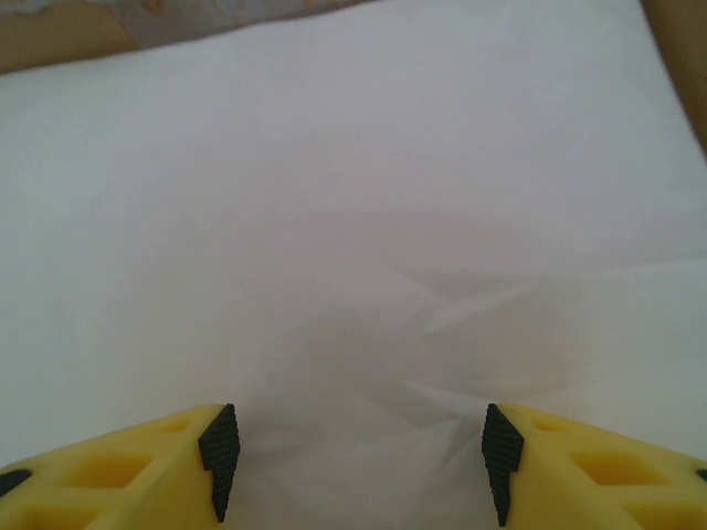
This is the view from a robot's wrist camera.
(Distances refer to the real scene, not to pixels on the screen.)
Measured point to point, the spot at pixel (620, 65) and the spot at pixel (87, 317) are 14.6 cm apart.
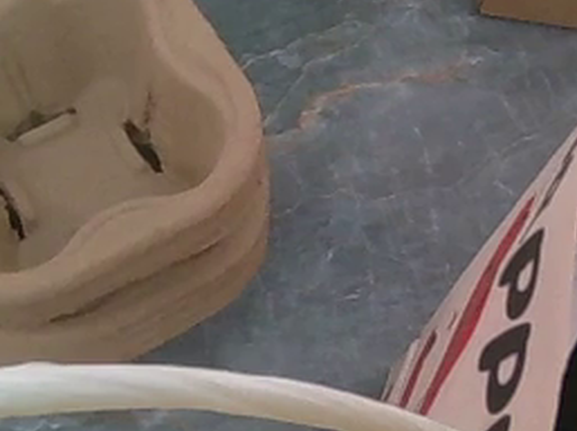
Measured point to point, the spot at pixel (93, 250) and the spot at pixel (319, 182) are 15.5 cm apart.
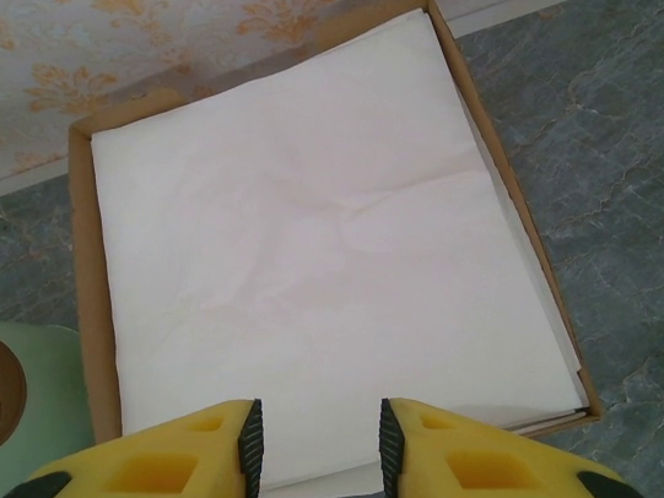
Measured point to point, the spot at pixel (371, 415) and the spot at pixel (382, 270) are 6.3 cm apart.
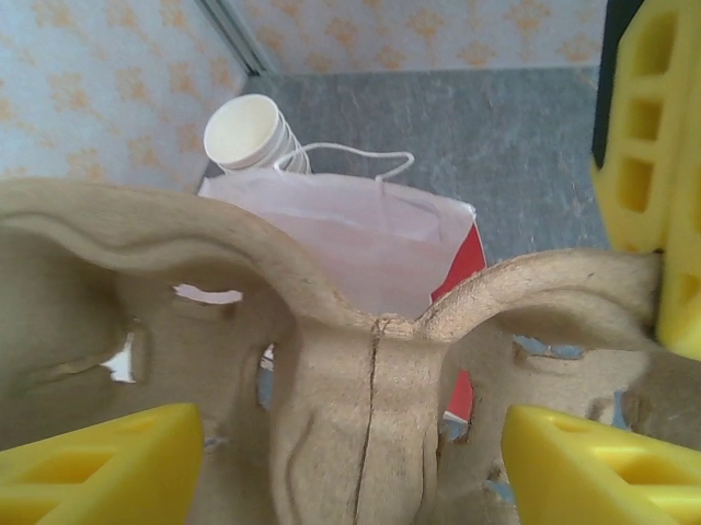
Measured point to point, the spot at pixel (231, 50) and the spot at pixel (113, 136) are 29.6 cm apart.
